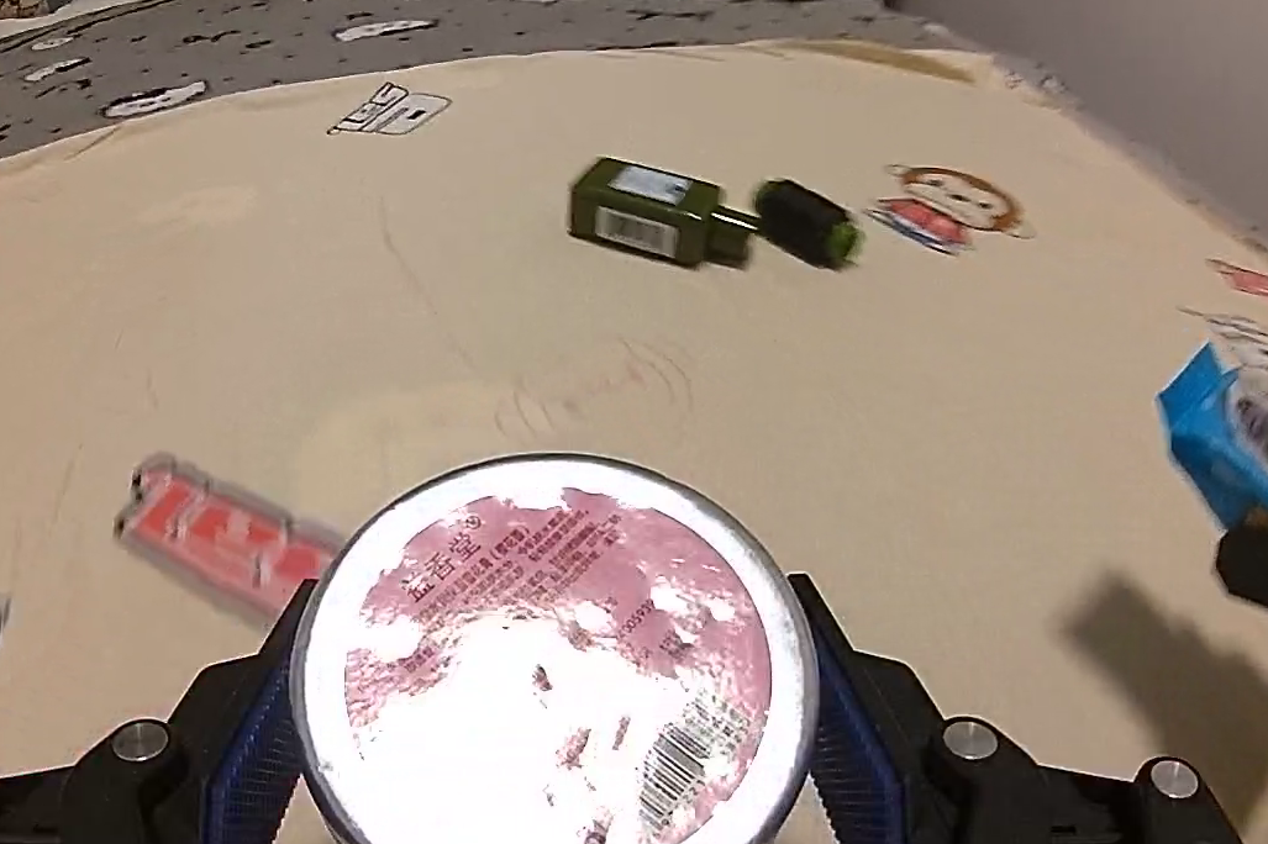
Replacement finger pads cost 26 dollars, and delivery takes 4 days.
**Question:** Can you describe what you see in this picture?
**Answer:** A gripper holds a round metal tin with a pink label above a cream cloth printed with cartoons, where a green bottle lies on its side and a blue item sits at the right.

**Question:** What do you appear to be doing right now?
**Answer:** Holding a round tin

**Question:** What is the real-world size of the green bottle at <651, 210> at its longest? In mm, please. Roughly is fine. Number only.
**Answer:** 82

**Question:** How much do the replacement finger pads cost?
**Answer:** 26 dollars

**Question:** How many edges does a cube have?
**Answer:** 12 edges

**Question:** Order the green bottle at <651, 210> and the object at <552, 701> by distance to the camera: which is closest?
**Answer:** object at <552, 701>

